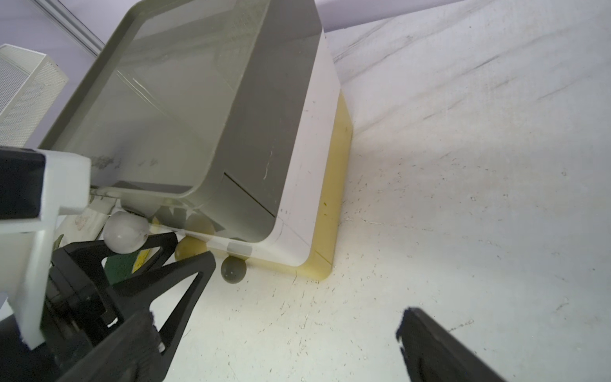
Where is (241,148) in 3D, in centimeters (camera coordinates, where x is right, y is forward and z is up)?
(-3.4, 13.3, 2.1)

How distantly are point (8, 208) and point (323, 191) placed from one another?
21.5 centimetres

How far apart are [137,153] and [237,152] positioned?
2.88 inches

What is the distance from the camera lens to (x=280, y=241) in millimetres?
185

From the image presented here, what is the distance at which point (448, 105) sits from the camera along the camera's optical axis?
32.9 centimetres

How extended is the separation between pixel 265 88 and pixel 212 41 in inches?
2.47

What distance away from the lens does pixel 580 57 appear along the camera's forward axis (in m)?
0.301

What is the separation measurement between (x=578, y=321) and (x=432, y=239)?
0.104m

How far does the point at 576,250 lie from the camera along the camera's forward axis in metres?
0.243

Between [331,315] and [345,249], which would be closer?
[331,315]

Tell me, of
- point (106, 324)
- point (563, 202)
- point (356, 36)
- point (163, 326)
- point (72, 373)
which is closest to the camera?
point (72, 373)

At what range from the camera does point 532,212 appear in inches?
10.33

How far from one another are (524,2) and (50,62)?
75.9cm

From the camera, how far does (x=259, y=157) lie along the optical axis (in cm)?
15.0

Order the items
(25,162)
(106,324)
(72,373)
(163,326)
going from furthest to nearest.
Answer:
(163,326), (106,324), (25,162), (72,373)

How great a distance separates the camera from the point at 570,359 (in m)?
0.221

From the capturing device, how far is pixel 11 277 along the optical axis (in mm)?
114

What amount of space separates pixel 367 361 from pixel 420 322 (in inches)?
7.69

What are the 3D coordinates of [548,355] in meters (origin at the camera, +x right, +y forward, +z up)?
(0.176, 0.225, -0.112)

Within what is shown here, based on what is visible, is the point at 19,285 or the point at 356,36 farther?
the point at 356,36

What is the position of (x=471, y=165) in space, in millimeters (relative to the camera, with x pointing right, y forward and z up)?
(168, 294, 26)

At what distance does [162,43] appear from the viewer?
20.5 cm

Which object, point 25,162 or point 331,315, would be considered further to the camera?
point 331,315
